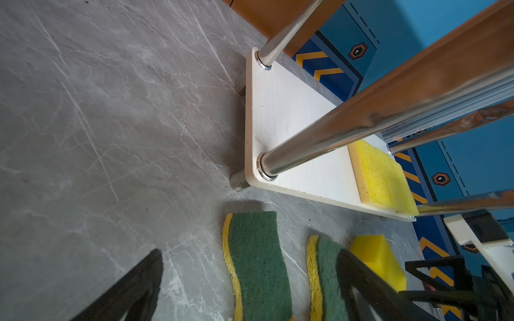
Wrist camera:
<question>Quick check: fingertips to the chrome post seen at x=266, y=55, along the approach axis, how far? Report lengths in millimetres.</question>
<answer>226 millimetres</answer>
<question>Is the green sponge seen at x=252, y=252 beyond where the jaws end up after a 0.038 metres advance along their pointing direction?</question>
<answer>yes</answer>
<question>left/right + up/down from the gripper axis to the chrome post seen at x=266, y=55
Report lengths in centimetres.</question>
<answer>right 2.6 centimetres, up 9.4 centimetres</answer>
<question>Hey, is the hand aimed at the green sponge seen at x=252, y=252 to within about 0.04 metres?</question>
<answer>no</answer>
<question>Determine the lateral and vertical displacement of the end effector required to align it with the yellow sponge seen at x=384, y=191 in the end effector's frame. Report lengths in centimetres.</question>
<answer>right 24.6 centimetres, down 11.0 centimetres</answer>
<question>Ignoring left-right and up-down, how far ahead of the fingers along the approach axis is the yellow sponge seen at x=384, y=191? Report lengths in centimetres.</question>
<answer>20.2 centimetres</answer>
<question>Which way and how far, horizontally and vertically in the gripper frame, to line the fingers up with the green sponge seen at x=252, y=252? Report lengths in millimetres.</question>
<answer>right 4 millimetres, down 90 millimetres</answer>
